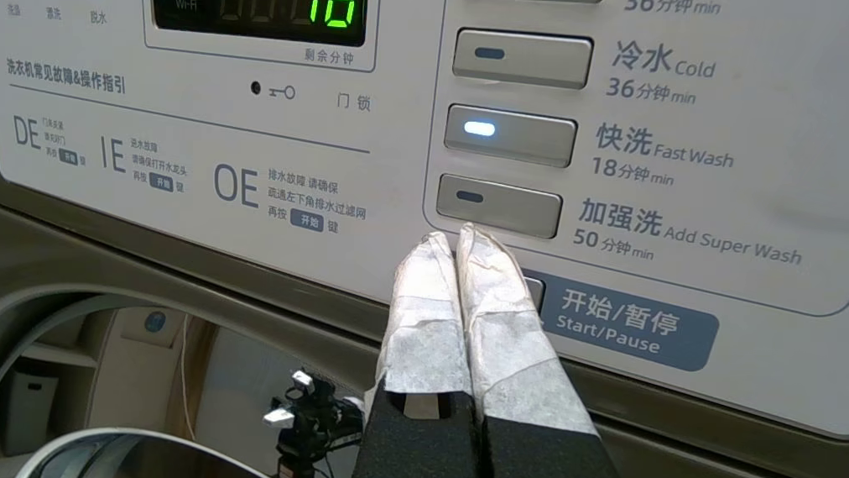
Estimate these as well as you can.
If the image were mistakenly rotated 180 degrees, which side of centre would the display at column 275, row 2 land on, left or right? right
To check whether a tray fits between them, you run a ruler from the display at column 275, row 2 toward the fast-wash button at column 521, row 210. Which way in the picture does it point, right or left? right
